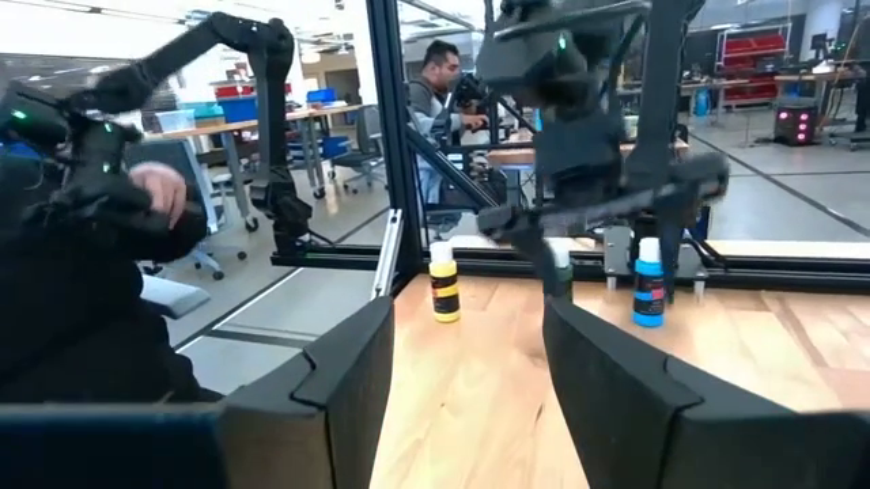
Can you tell how far the yellow bottle at (442,265) is from the camera in inches? Round it. Digits only.
21
